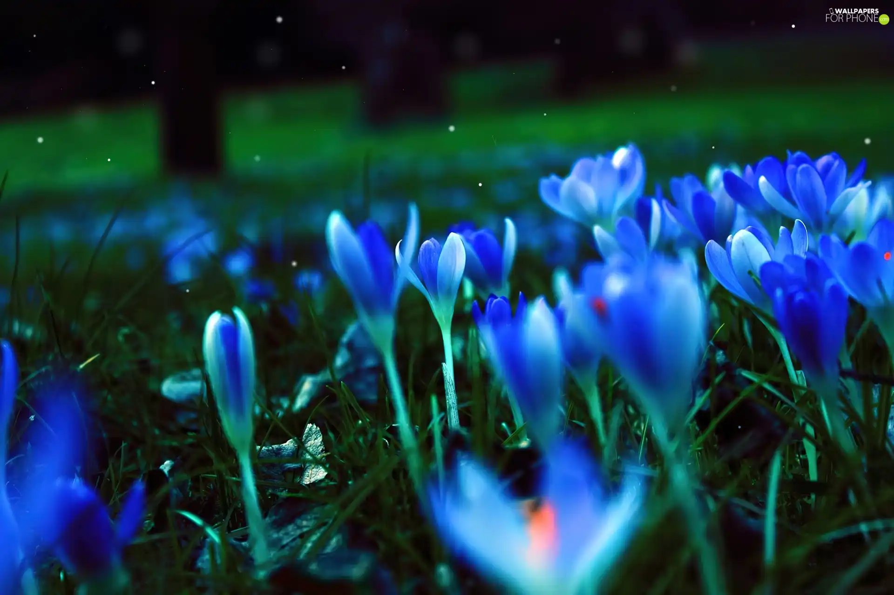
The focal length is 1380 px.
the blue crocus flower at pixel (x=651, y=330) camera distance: 0.323 m.
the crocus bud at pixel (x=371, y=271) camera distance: 0.379 m.
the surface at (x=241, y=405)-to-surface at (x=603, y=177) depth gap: 0.162 m.
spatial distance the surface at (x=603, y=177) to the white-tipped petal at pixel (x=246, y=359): 0.213 m.
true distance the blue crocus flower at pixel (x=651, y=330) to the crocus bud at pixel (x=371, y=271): 0.090 m.
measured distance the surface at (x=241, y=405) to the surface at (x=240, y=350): 0.017 m.
